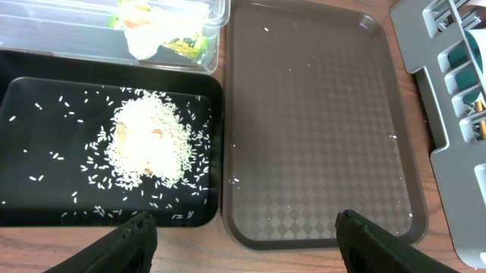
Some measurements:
Moving straight along its axis, the tool tip reaches the level of the black tray at (39, 78) after 24.0 cm.
The black tray at (39, 78) is positioned to the gripper's left.
